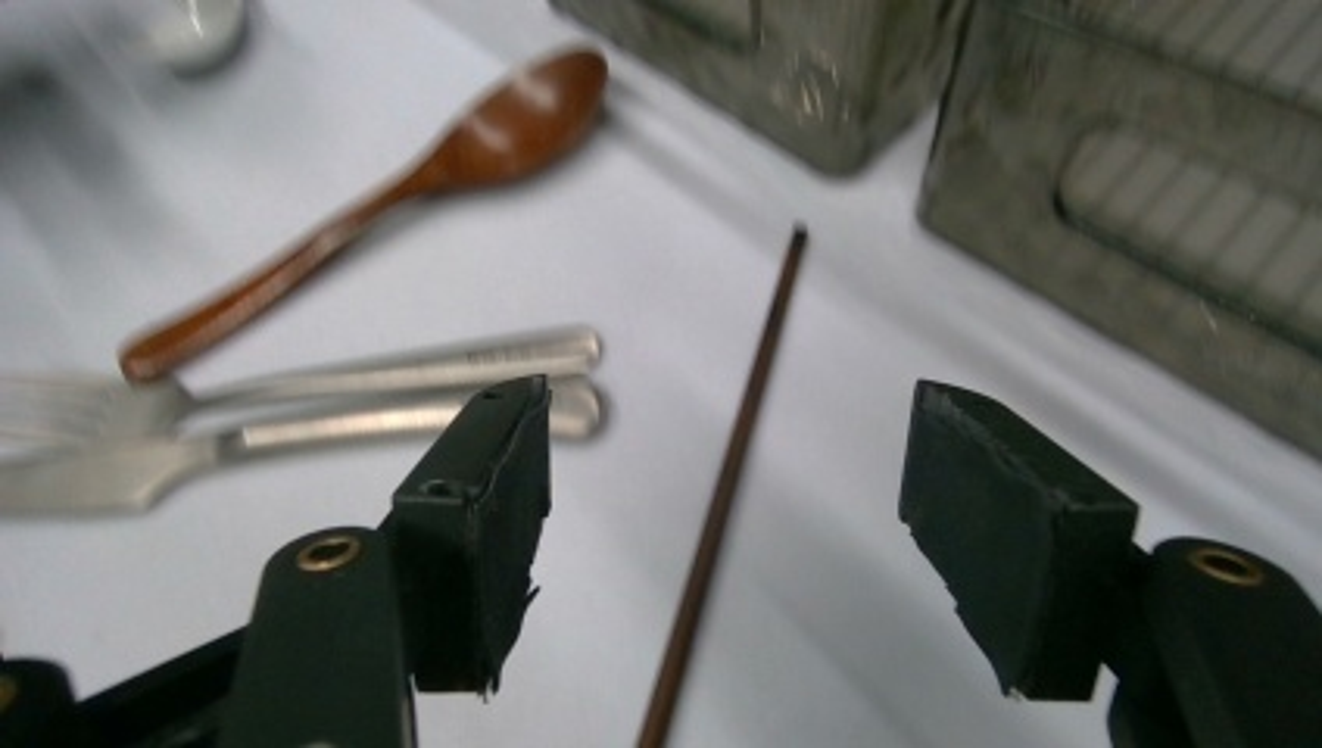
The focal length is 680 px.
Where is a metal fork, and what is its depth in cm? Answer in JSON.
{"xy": [113, 475], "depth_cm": 20.0}
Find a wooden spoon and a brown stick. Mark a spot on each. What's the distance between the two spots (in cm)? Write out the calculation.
Wooden spoon: at (531, 119), depth ≈ 21.7 cm
Brown stick: at (728, 484), depth ≈ 17.2 cm
Gap in the image plane ≈ 12.4 cm
Depth gap = 21.7 - 17.2 = 4.5 cm
Total distance = √(gap in the image plane² + depth gap²) = √(12.4² + 4.5²) = 13.2 cm
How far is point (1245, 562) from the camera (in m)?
0.064
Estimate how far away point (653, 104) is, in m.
0.233
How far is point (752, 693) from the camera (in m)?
0.152
